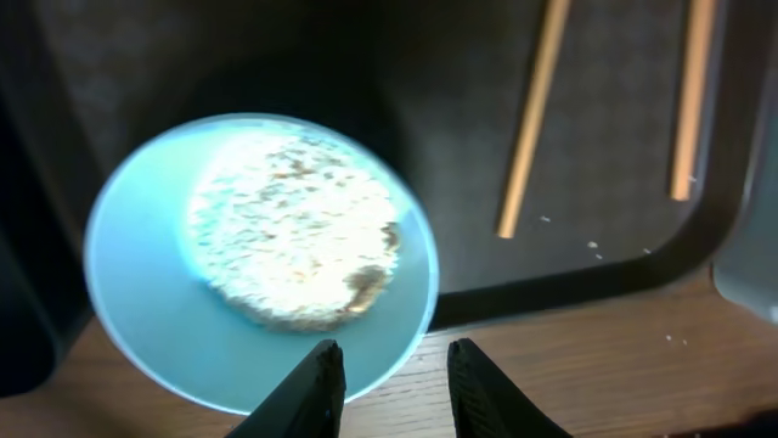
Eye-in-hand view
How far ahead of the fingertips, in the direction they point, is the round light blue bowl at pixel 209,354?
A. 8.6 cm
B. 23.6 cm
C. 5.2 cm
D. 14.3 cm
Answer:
C. 5.2 cm
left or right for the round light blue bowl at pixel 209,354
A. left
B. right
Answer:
A. left
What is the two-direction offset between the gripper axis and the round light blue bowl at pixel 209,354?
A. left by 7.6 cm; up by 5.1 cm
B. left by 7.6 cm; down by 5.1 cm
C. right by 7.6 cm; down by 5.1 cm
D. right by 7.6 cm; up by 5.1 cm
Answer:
B. left by 7.6 cm; down by 5.1 cm
